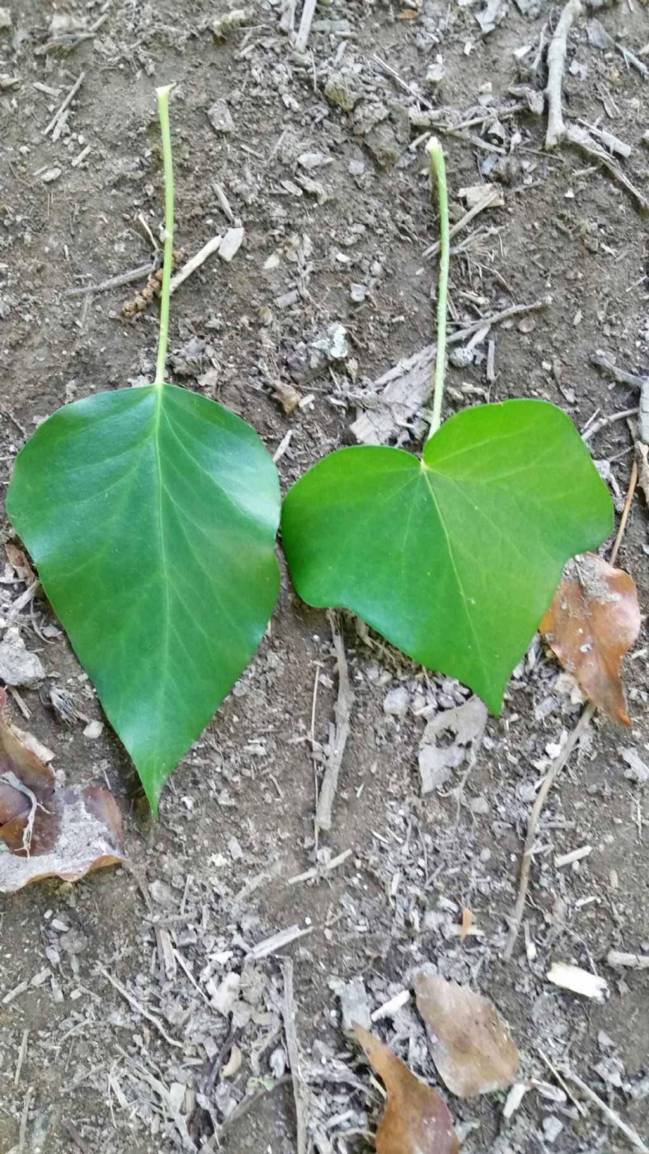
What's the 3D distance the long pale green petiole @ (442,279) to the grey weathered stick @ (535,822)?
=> 13.1 cm
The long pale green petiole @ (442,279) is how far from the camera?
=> 25.4 cm
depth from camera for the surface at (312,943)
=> 23.3 cm
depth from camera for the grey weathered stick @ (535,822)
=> 24.3 cm
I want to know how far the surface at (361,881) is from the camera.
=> 23.7 cm
